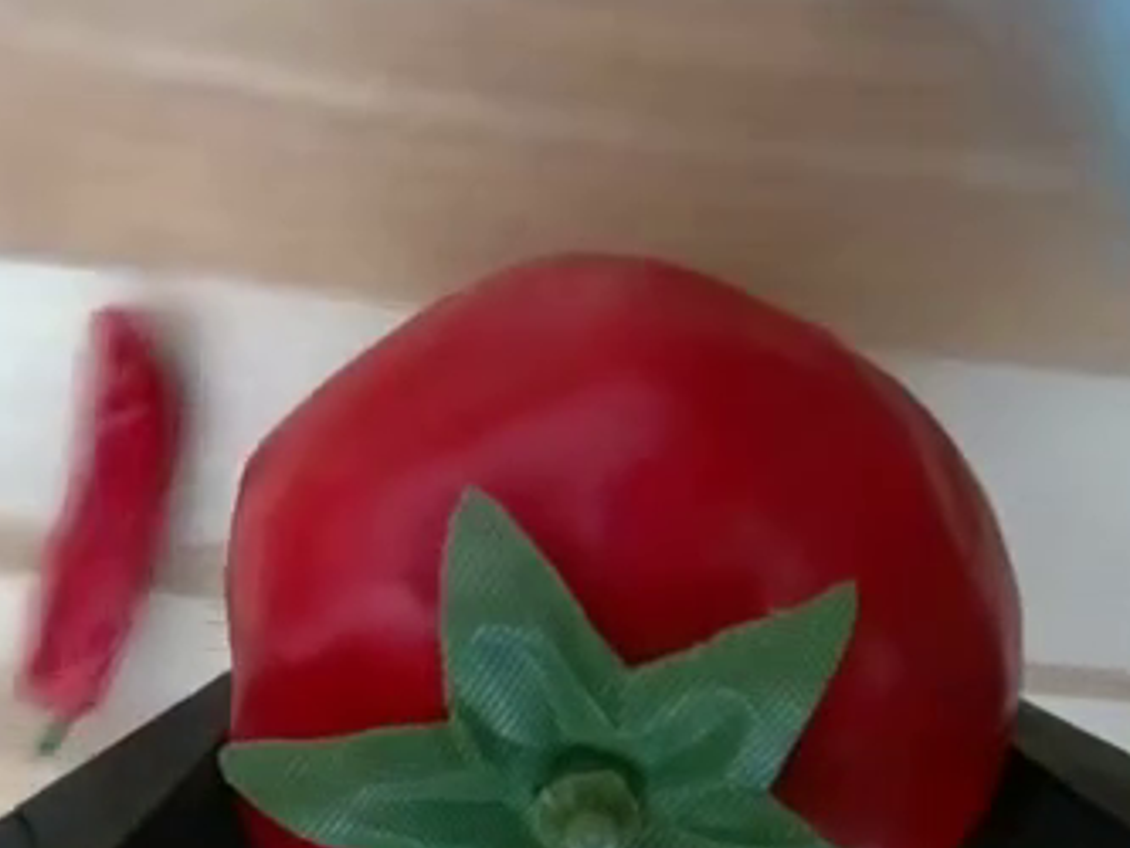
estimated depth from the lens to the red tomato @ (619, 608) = 7 cm
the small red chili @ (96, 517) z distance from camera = 13 cm
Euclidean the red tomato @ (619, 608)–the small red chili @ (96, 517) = 8 cm
